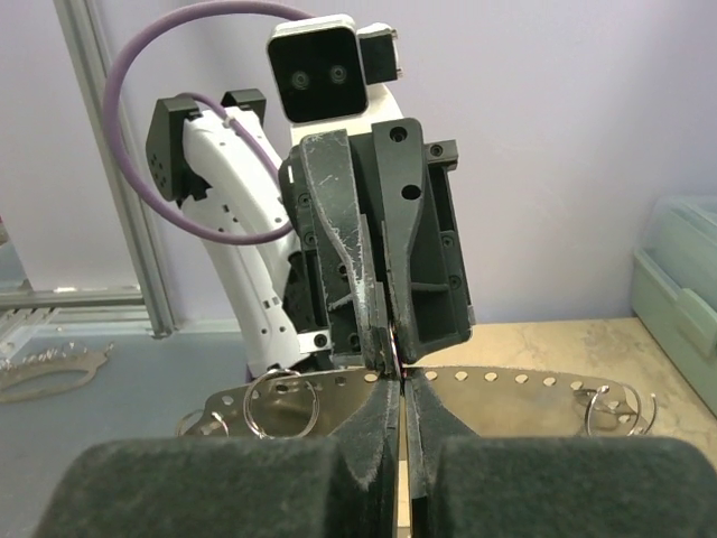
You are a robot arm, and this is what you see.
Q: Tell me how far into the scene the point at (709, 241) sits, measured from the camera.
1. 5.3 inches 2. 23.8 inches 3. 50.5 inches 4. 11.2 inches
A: 2
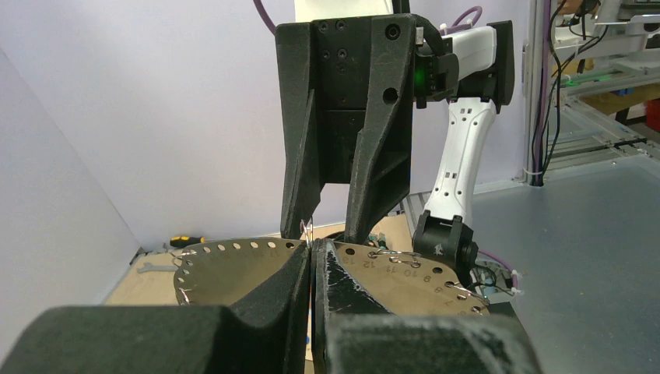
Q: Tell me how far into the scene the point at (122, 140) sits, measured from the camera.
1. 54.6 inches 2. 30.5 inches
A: 2
